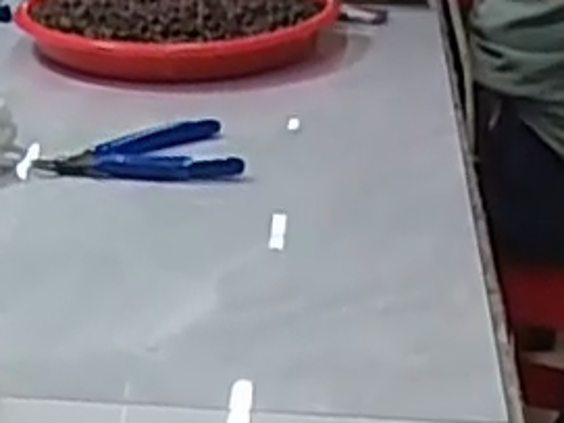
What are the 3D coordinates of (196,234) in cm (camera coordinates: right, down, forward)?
(-4.6, 1.2, 65.3)

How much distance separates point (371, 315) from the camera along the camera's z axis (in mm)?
574

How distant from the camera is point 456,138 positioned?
0.802m

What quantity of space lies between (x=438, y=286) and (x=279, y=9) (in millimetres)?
425

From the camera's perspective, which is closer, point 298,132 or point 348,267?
point 348,267

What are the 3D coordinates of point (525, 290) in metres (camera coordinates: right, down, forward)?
(0.261, 0.085, 1.321)

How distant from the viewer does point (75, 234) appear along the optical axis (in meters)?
0.657

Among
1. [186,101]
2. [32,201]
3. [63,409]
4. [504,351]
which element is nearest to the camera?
[63,409]

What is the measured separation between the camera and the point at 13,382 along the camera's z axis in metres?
0.510

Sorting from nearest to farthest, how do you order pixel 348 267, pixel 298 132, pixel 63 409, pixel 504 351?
pixel 63 409, pixel 504 351, pixel 348 267, pixel 298 132

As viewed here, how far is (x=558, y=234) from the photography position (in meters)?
1.281

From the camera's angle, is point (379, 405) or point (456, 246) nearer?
point (379, 405)

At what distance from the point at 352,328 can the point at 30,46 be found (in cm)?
48.3

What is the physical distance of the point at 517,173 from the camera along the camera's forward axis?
1.263 metres

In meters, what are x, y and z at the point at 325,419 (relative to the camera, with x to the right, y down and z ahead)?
(0.017, 0.084, 0.490)

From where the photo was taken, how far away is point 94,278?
0.608 metres

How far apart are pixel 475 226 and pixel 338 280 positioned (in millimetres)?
117

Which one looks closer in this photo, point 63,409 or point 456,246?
point 63,409

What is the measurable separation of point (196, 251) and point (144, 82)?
30.0cm

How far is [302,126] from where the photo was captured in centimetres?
80.2

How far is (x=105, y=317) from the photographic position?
565 mm

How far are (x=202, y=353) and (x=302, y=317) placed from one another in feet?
0.200

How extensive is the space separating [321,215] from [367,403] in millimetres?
196
